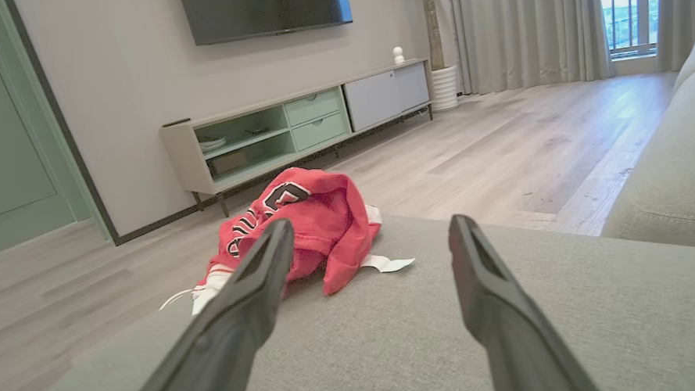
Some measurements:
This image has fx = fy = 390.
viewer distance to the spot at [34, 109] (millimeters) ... 2442
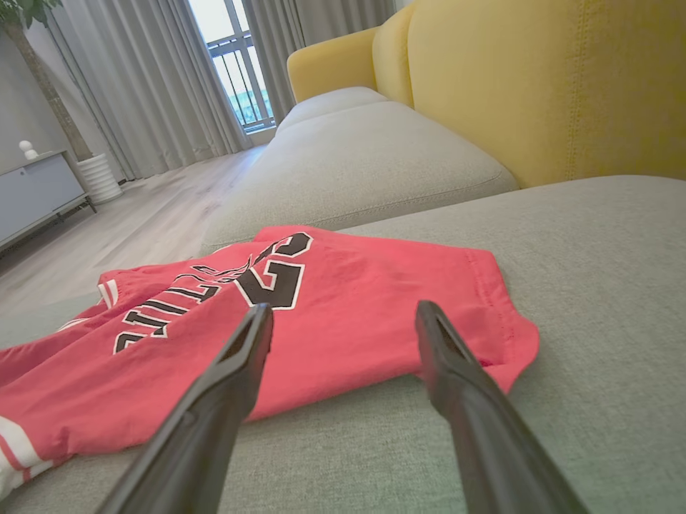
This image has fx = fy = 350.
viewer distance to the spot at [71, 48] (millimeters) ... 3152
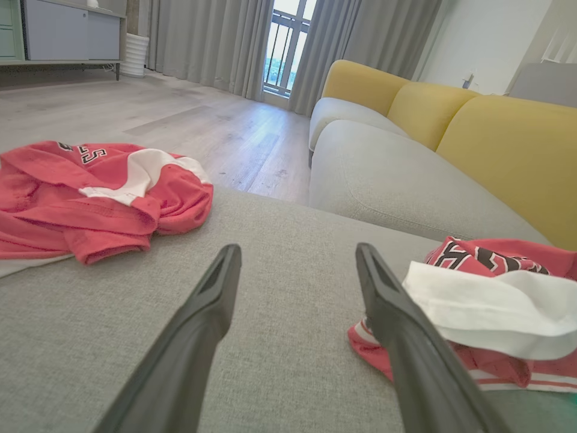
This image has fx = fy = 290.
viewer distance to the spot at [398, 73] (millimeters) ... 3289
